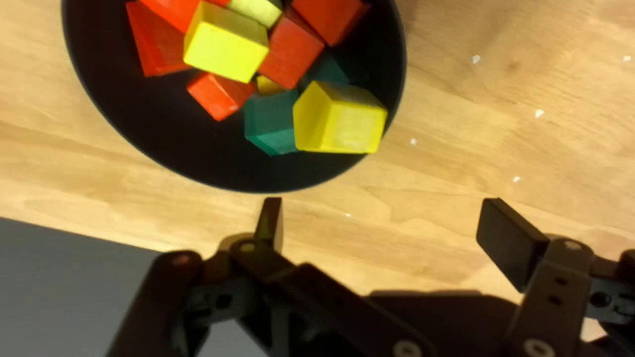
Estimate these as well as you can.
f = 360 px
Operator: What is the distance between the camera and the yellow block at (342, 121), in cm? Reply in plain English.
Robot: Measured from the camera, the yellow block at (342, 121) is 18.5 centimetres away.
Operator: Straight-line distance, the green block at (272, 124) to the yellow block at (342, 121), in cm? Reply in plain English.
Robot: Measured in 3D, the distance from the green block at (272, 124) to the yellow block at (342, 121) is 6.2 centimetres.
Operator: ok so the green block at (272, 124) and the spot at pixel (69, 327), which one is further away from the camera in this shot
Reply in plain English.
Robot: Of the two, the green block at (272, 124) and the spot at pixel (69, 327), the farther is the spot at pixel (69, 327).
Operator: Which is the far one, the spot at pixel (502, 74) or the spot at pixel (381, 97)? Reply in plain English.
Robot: Of the spot at pixel (502, 74) and the spot at pixel (381, 97), the camera is farther from the spot at pixel (502, 74).
